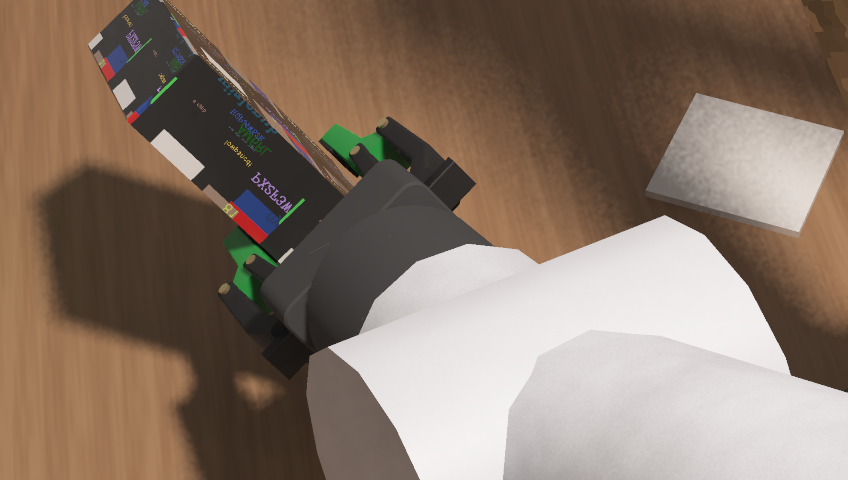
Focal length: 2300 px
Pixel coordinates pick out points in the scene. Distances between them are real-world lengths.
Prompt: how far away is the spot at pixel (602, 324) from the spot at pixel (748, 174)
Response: ~42 centimeters

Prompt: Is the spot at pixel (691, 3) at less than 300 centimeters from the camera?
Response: Yes

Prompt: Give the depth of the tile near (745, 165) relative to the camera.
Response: ~107 centimeters

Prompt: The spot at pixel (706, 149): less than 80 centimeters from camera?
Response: No

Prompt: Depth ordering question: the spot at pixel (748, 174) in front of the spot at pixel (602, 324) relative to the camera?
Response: No

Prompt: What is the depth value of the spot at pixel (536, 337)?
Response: ~66 centimeters

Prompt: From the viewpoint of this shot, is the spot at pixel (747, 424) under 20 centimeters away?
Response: No

